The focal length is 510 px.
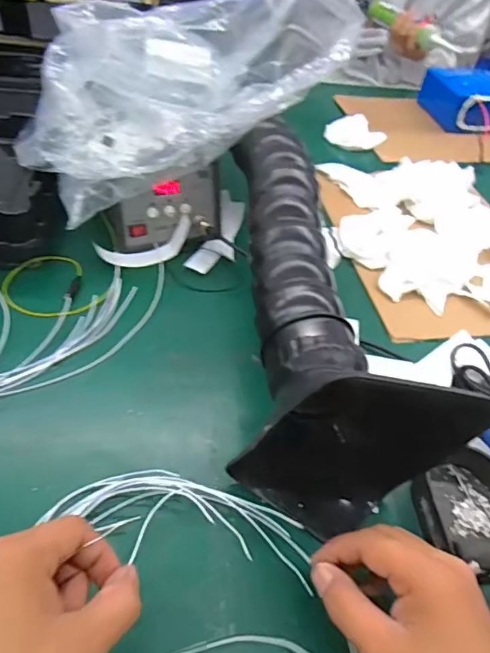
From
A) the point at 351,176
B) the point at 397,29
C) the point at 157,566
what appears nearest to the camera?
the point at 157,566

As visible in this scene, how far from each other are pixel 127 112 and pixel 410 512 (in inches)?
18.59

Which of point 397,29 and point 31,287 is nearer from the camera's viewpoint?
point 31,287

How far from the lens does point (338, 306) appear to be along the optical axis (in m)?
0.42

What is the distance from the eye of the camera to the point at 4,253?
55.9 centimetres

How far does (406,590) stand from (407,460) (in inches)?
4.68

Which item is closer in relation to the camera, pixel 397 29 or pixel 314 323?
pixel 314 323

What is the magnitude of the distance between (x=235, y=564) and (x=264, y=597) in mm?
29

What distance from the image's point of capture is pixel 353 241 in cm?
63.0

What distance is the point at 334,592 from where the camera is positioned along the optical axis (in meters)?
0.30

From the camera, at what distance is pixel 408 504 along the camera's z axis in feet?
1.34

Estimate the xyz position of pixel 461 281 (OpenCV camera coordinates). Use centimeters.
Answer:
(26.1, -5.5, 59.8)

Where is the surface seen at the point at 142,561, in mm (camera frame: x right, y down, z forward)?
(-69, 159, 349)

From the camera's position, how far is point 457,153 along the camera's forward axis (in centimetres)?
83.7

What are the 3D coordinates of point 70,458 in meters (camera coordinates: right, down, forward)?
(-0.137, 0.103, 0.405)

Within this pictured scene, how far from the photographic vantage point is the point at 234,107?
55.5cm

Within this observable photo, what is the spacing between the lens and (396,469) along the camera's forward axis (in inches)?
14.93

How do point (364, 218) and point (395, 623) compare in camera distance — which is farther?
point (364, 218)

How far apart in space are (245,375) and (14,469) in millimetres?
207

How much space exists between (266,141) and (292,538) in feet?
1.32

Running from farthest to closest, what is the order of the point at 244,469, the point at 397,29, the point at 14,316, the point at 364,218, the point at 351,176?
the point at 397,29 → the point at 351,176 → the point at 364,218 → the point at 14,316 → the point at 244,469

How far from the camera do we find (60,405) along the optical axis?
1.430 ft

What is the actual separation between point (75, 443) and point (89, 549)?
0.481ft
